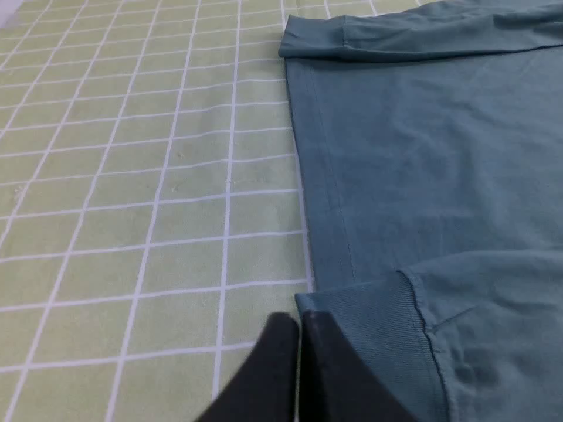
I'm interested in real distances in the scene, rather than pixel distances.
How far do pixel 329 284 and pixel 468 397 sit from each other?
0.284ft

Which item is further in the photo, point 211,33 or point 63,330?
point 211,33

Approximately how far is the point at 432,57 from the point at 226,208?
0.244 metres

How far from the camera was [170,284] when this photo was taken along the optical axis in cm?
29.2

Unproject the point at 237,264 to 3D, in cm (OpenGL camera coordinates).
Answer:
(-2.5, -3.0, -29.8)

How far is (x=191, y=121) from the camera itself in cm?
42.0

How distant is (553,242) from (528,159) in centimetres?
7.7

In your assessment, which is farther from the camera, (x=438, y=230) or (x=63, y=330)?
(x=438, y=230)

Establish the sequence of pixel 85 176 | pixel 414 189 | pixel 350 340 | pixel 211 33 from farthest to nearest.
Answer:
1. pixel 211 33
2. pixel 85 176
3. pixel 414 189
4. pixel 350 340

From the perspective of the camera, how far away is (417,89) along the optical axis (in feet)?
1.387

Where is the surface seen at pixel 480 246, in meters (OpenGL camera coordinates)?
(0.109, -0.020, -0.290)

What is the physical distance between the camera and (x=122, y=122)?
1.407ft

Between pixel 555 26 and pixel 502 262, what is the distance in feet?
0.935

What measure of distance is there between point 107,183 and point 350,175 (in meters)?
0.167

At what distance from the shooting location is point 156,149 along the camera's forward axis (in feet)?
1.298

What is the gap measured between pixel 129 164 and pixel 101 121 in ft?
0.243

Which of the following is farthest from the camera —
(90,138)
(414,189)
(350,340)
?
(90,138)

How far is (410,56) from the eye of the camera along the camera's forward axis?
0.459m

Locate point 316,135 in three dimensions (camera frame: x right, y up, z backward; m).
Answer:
(0.026, 0.056, -0.388)

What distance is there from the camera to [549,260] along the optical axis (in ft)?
0.911

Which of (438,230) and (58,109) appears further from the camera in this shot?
(58,109)

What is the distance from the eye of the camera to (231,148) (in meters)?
0.386

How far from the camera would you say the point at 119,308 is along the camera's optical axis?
0.283 m
